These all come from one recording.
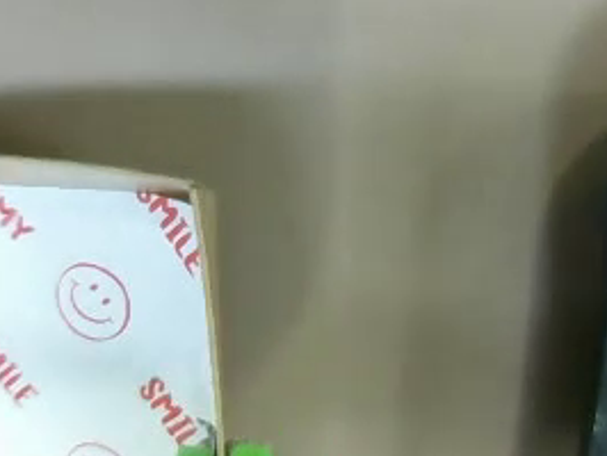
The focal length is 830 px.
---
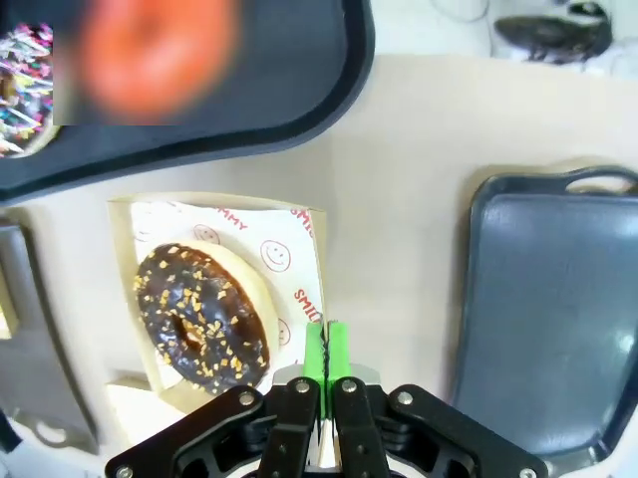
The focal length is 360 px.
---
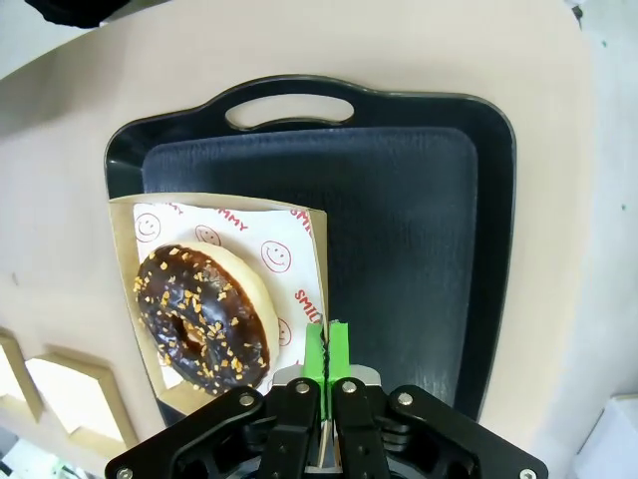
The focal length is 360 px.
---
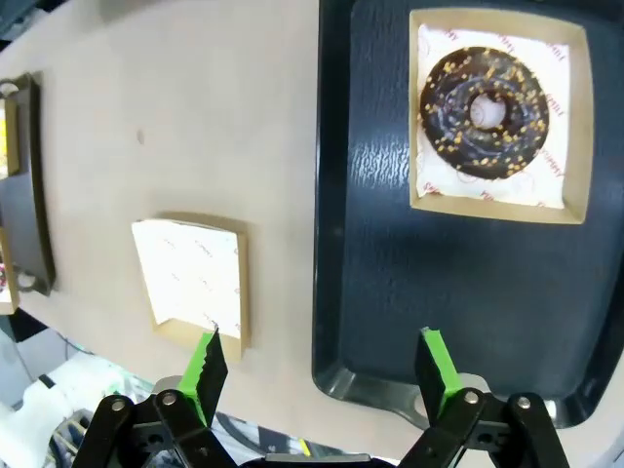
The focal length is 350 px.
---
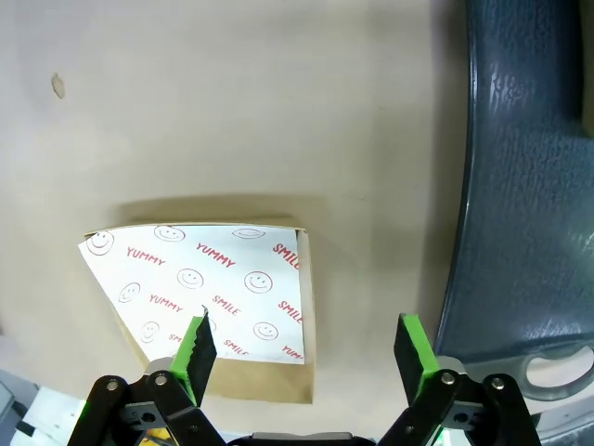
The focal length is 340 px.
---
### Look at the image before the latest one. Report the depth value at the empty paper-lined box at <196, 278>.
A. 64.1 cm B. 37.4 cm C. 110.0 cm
B

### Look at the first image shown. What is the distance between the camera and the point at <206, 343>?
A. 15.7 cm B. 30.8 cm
A

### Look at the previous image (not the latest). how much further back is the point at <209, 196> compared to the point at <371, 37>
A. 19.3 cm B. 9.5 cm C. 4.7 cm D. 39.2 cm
B

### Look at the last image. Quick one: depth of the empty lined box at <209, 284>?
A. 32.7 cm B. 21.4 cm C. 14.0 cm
B

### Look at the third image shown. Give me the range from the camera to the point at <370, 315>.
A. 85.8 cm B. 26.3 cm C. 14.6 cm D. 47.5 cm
B

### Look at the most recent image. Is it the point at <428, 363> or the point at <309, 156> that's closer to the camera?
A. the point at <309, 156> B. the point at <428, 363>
B

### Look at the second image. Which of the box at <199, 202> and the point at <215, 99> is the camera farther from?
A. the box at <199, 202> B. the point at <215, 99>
B

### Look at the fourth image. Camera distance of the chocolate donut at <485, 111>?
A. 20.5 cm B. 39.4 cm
A

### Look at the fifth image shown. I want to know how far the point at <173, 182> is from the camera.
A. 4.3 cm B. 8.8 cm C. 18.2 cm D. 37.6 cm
C

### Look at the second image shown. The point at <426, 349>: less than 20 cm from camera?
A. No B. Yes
A

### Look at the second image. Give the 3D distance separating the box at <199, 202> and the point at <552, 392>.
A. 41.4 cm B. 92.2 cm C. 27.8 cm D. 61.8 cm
A

